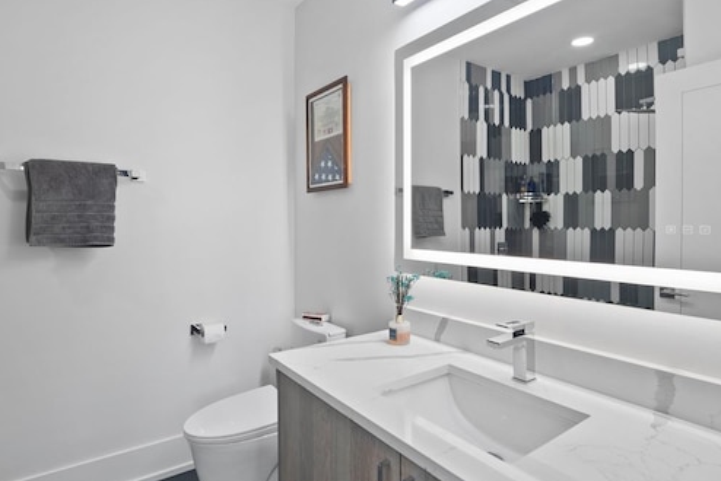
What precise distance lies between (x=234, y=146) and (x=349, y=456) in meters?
1.76

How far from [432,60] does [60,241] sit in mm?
1644

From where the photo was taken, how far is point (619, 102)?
1019 mm

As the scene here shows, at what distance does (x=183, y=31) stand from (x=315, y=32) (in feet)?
2.19

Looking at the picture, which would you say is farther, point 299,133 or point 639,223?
point 299,133

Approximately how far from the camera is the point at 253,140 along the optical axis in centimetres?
237

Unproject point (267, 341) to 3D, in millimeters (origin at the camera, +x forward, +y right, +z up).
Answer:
(2450, -524, -574)

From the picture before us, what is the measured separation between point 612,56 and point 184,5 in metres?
2.02

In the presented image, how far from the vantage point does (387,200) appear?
5.85 ft

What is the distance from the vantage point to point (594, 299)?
3.57ft

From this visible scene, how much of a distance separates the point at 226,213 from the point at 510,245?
5.08ft

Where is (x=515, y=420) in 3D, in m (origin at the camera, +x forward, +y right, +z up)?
(1.09, 0.40, -0.46)

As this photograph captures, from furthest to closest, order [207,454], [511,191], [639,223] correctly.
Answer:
[207,454]
[511,191]
[639,223]

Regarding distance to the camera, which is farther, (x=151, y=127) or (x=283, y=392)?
(x=151, y=127)

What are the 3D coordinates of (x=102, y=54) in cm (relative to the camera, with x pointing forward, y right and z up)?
(196, -117, 85)

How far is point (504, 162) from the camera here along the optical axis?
4.35 ft

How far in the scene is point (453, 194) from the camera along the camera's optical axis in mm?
1521

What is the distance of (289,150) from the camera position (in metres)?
2.49

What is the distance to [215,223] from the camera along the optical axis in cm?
227

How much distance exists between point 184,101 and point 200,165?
1.07 feet

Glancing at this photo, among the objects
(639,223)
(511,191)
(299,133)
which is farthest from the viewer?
(299,133)

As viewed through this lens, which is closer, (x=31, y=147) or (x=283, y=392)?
(x=283, y=392)

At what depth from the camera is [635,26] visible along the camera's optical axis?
97 centimetres
